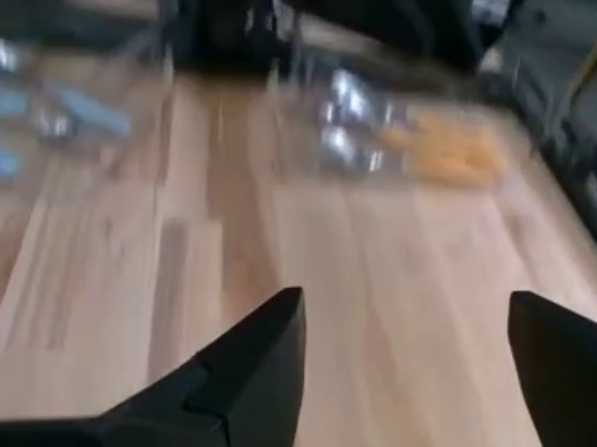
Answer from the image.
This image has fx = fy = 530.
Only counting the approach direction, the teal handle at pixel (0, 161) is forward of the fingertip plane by 28 centimetres.
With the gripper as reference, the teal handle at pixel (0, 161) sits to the left.
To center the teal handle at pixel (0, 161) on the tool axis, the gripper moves 29 centimetres to the left and 4 centimetres down.
